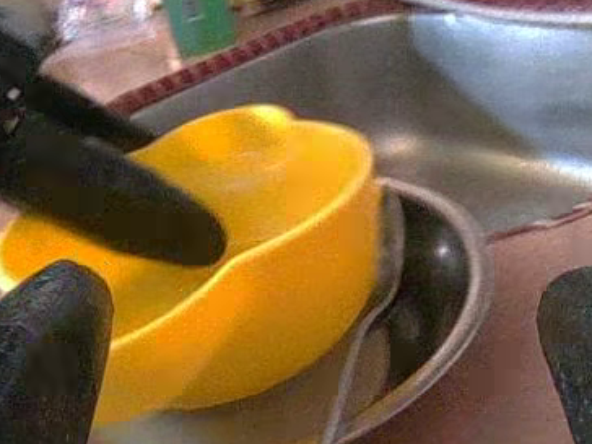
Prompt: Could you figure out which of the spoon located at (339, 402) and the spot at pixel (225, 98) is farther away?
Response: The spot at pixel (225, 98).

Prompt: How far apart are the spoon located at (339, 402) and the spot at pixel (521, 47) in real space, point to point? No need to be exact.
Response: 43cm.

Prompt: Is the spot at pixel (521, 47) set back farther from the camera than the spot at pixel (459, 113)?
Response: No.

